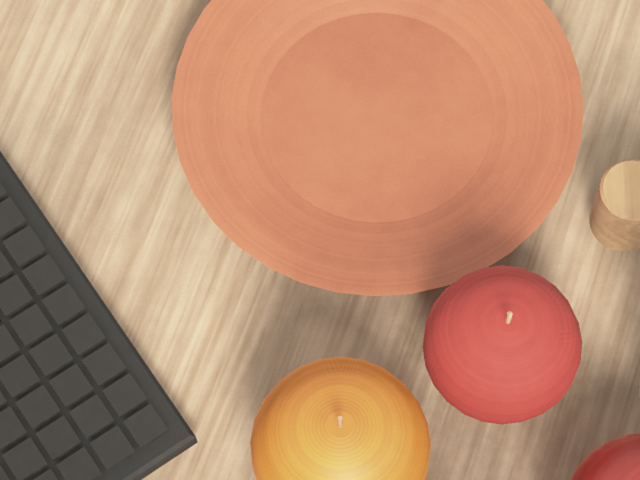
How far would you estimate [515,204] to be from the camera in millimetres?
922

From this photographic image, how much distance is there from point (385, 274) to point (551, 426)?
4.37 inches

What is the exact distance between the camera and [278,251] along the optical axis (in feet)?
2.993

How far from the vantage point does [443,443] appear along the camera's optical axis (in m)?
0.892

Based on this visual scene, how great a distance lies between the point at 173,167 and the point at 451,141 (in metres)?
0.146

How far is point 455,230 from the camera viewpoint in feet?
3.023

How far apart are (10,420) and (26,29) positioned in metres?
0.224

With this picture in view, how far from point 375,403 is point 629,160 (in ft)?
0.613

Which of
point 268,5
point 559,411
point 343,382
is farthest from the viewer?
point 268,5

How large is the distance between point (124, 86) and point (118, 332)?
143mm

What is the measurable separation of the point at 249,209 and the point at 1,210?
126mm

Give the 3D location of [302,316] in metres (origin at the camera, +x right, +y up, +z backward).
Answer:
(-0.009, -0.039, -0.917)

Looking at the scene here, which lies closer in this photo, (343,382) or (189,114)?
(343,382)

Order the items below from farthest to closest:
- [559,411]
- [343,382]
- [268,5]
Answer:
1. [268,5]
2. [559,411]
3. [343,382]

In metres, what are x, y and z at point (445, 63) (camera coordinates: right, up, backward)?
(0.067, 0.094, -0.964)

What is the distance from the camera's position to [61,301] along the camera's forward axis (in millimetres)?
904

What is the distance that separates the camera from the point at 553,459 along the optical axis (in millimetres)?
888

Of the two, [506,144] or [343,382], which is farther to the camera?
[506,144]

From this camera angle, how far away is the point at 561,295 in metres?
0.864

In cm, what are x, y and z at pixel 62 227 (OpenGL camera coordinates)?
(-13.3, 0.6, -93.7)

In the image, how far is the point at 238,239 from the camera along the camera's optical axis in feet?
2.993

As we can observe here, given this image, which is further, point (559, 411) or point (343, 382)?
point (559, 411)

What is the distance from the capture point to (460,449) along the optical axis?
0.891 metres
